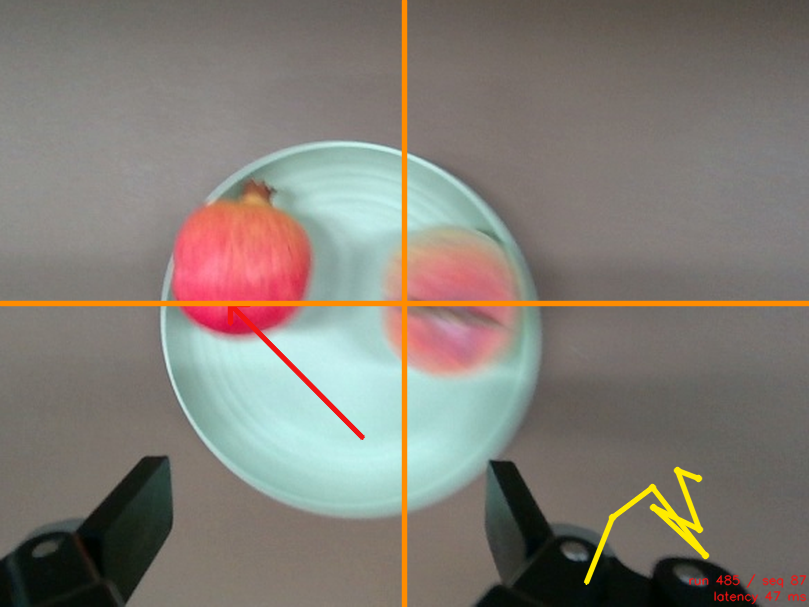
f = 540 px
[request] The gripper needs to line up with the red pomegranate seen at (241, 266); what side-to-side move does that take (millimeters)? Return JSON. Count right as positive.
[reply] {"right_mm": -54}
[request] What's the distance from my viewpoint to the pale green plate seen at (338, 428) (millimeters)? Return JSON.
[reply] {"result_mm": 351}
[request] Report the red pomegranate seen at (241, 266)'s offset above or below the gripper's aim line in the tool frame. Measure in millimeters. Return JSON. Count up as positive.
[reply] {"up_mm": 51}
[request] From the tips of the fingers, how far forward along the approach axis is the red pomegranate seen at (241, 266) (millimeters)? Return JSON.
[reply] {"result_mm": 122}
